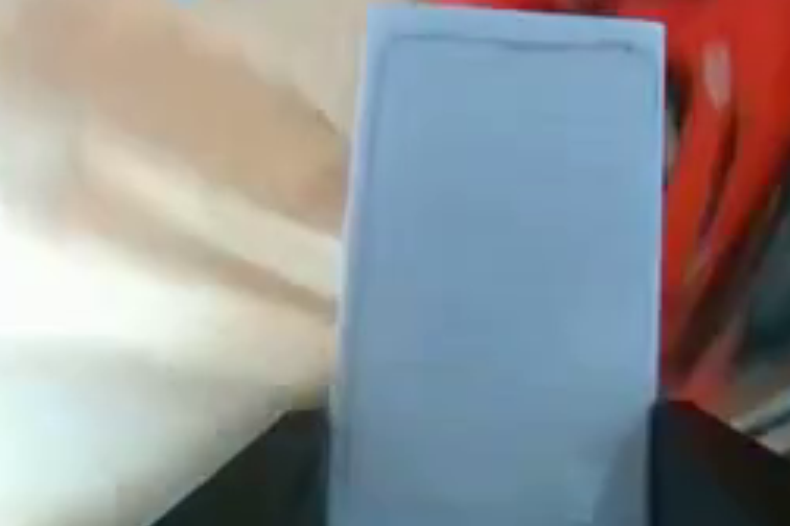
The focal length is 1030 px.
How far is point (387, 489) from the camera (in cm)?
10.5
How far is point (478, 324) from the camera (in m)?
0.107
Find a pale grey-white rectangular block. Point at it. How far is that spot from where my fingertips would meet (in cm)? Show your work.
Where the fingertips would meet: at (514, 466), depth ≈ 10.9 cm
Pale grey-white rectangular block: at (496, 374), depth ≈ 10.6 cm
Forward = object depth - fingertip depth = 10.6 - 10.9 = -0.3 cm
Right of the fingertips ≈ -0.2 cm
Down from the fingertips ≈ -1.0 cm
Total distance = √(forward² + right² + down²) = √((-0.3)² + (-0.2)² + (-1.0)²) = 1.1 cm
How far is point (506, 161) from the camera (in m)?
0.109
